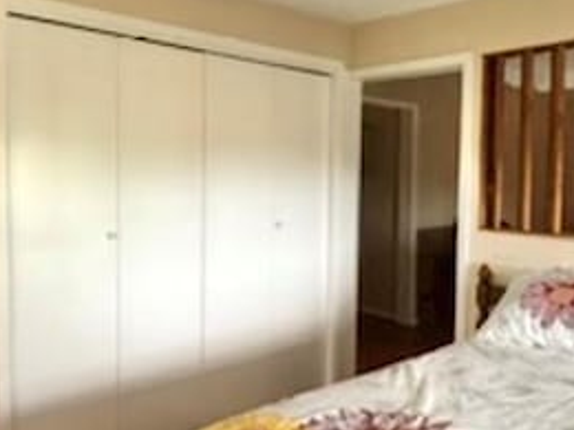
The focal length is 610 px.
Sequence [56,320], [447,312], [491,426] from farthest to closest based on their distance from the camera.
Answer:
[447,312], [56,320], [491,426]

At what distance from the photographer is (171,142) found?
2.83 meters

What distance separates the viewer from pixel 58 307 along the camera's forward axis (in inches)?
98.7

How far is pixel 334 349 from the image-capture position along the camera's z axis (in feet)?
12.0

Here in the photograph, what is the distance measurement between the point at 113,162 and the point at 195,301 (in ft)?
2.61

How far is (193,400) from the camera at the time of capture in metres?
3.01

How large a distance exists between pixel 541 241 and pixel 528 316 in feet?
1.96

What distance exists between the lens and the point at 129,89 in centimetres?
266

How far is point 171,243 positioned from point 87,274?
16.8 inches

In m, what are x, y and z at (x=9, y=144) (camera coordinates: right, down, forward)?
(-1.05, -0.27, 2.33)

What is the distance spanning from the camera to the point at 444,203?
5472 millimetres

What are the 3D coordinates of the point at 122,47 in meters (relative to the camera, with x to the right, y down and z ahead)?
(-0.71, -0.73, 2.64)

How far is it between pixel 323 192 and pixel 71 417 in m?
1.77

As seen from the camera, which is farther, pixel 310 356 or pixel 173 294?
pixel 310 356

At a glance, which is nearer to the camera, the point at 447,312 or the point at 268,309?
the point at 268,309

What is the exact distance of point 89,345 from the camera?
2.61 meters

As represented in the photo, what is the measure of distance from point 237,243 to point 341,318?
36.6 inches

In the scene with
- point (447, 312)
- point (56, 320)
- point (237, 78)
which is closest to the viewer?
point (56, 320)

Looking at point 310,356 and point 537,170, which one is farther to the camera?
point 310,356

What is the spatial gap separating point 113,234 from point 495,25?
6.66ft

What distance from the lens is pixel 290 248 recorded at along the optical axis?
3.42 meters

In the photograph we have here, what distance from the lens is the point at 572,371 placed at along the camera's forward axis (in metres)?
2.02

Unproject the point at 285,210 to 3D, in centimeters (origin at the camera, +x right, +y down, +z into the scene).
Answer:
(0, -3, 337)
